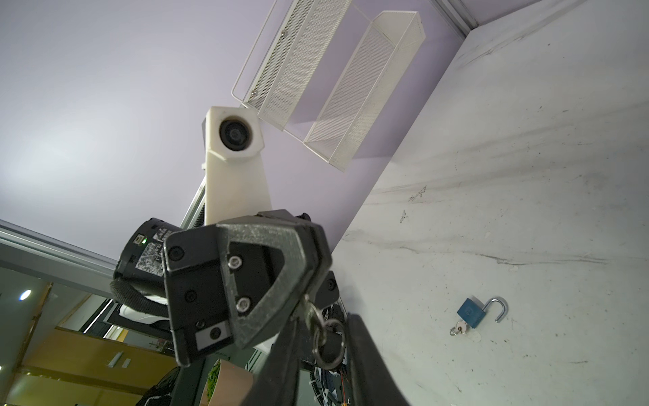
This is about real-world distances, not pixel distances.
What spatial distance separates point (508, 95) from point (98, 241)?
3.164 ft

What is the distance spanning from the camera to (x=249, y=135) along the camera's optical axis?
0.163m

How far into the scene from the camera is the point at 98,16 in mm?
462

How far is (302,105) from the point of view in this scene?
586 mm

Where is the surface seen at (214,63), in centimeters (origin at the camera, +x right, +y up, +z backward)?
(-24.5, 28.7, -52.3)

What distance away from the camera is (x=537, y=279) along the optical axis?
0.856ft

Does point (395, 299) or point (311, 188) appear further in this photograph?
point (311, 188)

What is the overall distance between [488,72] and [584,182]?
305 mm

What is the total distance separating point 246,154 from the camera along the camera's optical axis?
15.9cm

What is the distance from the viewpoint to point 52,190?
532 millimetres

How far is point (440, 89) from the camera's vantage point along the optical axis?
1.935 ft

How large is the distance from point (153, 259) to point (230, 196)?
95 millimetres

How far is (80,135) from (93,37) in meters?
0.198

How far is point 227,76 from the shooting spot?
535 millimetres

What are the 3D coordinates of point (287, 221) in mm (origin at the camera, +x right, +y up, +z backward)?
(-14, -10, -100)

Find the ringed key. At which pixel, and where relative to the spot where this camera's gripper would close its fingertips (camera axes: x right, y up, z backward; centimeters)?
[309, 315], offset (-0.3, 0.5, 0.1)

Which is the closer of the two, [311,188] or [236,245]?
[236,245]

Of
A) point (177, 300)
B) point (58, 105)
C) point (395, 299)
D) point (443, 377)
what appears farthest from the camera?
point (58, 105)
